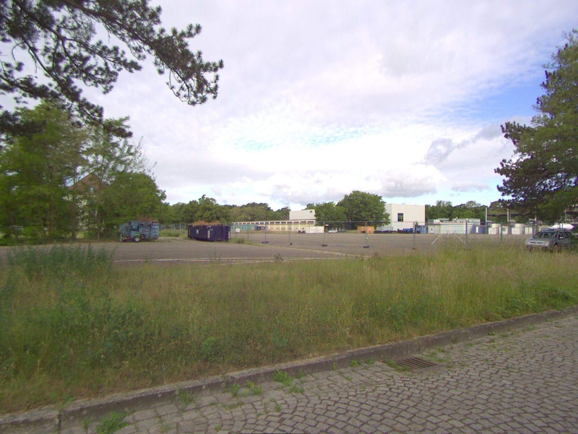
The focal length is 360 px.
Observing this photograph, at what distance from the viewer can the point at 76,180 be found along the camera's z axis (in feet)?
87.8

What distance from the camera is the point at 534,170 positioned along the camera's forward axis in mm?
30295

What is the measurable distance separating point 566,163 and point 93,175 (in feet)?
119

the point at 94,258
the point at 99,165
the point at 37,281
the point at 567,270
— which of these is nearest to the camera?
the point at 37,281

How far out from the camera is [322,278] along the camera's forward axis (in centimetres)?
806

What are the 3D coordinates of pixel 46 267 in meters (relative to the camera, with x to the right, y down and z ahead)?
(-4.51, 0.90, 6.42)

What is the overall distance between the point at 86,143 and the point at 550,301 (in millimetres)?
32448

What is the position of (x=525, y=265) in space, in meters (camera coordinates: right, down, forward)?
(5.94, 1.17, 9.22)

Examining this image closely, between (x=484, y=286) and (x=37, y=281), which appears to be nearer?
(x=37, y=281)

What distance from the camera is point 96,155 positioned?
29635 millimetres

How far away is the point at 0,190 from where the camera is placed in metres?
23.8

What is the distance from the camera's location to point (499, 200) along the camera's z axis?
98.9ft

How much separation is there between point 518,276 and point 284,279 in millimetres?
4843

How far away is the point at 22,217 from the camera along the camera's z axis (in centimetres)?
2450

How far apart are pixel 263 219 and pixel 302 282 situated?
89.6ft

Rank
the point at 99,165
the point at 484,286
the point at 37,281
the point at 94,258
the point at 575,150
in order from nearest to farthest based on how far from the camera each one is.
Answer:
1. the point at 37,281
2. the point at 484,286
3. the point at 94,258
4. the point at 575,150
5. the point at 99,165

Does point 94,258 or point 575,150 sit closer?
point 94,258

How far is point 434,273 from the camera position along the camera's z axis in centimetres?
775

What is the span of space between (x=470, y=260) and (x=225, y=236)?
2843 cm

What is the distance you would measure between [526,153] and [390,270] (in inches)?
1043

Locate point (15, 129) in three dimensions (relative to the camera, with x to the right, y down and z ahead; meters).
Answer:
(-9.53, -2.93, 11.99)

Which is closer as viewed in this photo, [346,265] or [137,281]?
[137,281]

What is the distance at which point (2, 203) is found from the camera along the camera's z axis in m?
23.1
